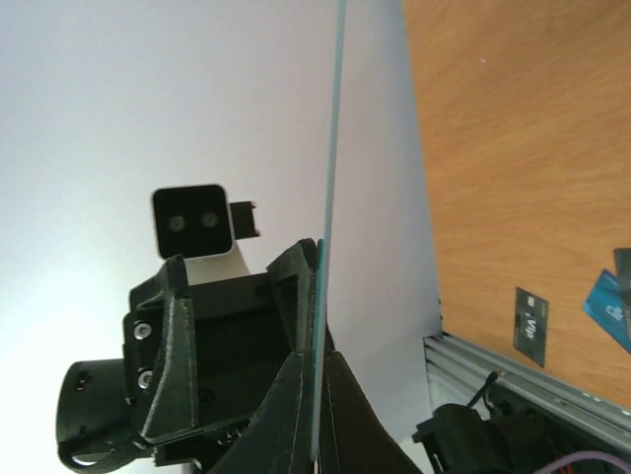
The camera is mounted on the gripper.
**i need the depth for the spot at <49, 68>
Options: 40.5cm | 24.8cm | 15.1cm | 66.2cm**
66.2cm

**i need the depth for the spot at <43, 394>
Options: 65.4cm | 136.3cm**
65.4cm

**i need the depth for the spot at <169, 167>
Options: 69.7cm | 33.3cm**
69.7cm

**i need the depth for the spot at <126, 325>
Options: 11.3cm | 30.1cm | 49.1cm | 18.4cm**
18.4cm

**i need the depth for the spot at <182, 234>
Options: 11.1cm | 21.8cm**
21.8cm

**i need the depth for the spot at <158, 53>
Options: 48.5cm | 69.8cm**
69.8cm

